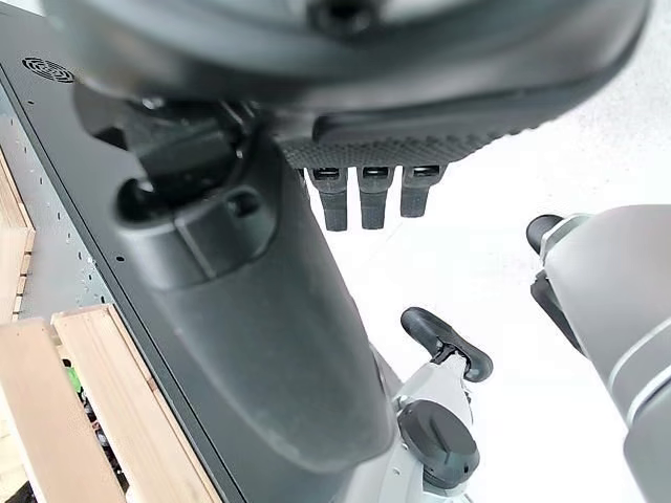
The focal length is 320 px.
Is it the case that point (640, 215) is closer to the camera than point (336, 320)? -> No
Estimate the distance from the camera to point (180, 401). -> 42.3 cm
How long would a straight line from point (195, 236) to point (312, 240) be? -> 2.2 cm
What's the spatial distance between point (180, 401) and point (640, 215)? -> 50.2 cm
Tell me the distance from the viewpoint to point (312, 240). -> 6.3 cm
